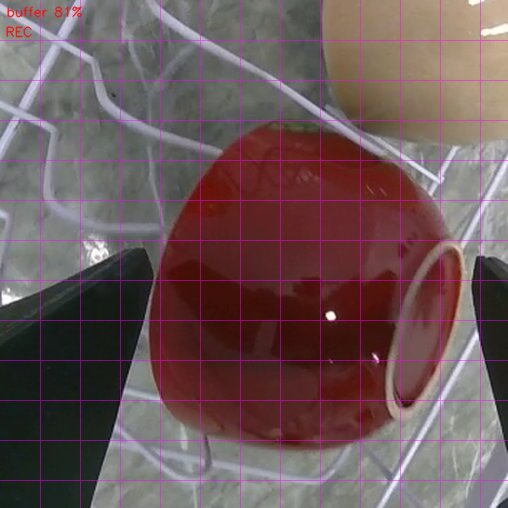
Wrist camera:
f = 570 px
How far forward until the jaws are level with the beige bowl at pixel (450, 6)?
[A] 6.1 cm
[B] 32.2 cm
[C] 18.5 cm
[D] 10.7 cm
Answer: A
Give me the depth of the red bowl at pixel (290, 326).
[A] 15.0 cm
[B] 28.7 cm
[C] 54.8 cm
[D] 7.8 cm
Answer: A
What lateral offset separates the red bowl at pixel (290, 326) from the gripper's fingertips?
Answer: Left by 0.5 cm.
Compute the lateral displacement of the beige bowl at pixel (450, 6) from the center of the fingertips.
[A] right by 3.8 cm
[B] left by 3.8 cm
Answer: A
